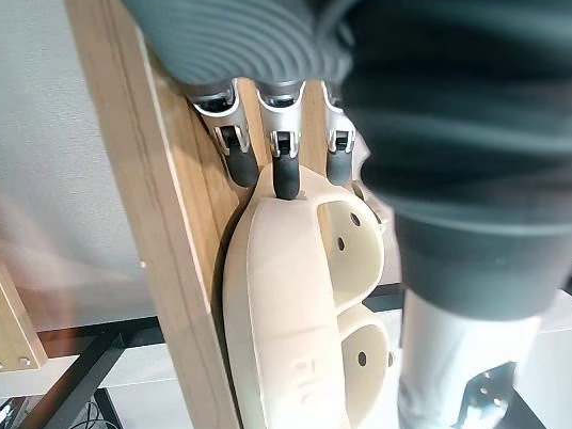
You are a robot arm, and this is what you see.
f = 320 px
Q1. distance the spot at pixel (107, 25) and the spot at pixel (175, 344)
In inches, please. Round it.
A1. 3 in

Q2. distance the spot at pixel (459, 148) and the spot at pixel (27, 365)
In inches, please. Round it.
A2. 18 in

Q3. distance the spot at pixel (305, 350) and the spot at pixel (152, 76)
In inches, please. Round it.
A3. 3 in

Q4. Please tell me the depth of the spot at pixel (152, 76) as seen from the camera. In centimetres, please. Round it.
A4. 6 cm

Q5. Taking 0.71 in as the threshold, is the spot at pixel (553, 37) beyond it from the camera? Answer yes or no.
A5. yes

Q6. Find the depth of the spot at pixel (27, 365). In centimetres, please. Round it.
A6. 34 cm

